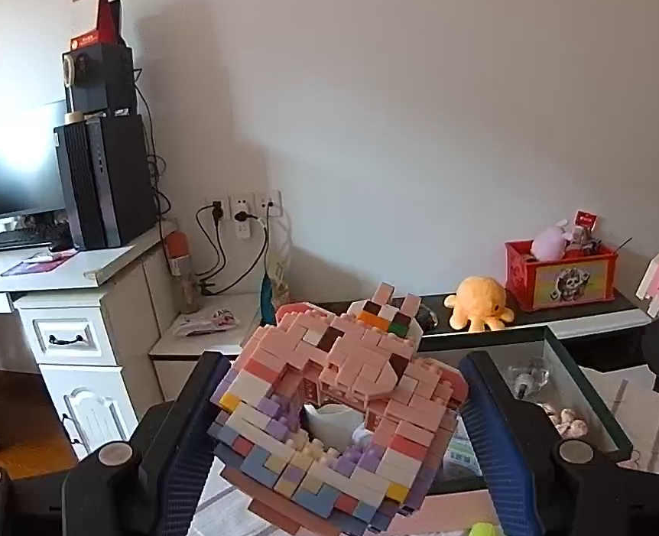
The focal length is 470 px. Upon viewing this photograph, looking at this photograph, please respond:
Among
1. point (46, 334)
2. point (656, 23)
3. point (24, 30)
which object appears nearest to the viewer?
point (46, 334)

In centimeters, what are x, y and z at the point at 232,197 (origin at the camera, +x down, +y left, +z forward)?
(-22.9, 32.1, 151.4)

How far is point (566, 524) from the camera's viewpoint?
0.200 feet

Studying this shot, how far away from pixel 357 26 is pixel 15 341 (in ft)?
6.468

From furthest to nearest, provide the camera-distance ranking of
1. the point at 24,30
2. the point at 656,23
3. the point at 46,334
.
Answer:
the point at 24,30 > the point at 656,23 > the point at 46,334

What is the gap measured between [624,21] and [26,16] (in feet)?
7.315

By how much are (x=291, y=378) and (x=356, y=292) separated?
1.495 m

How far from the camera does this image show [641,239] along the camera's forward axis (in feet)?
4.842

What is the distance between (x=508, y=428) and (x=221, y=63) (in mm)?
1521

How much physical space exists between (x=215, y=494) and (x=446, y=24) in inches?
56.01

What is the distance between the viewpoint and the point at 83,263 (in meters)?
1.130

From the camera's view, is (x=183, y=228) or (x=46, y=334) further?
(x=183, y=228)

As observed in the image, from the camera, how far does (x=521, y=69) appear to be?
1.337 m

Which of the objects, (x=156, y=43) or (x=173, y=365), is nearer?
(x=173, y=365)

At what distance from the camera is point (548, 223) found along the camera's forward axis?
4.860ft

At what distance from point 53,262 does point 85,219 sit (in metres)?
0.154

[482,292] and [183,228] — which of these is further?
[183,228]

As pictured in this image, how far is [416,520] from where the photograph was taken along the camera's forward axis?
325 mm

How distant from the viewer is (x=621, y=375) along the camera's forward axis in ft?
3.909

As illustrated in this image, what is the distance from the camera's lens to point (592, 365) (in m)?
1.213

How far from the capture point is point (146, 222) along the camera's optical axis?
1395 millimetres

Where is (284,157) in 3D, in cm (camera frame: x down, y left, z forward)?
(-35.1, 14.3, 146.6)

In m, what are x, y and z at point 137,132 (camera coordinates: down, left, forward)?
(-0.414, 0.600, 1.340)
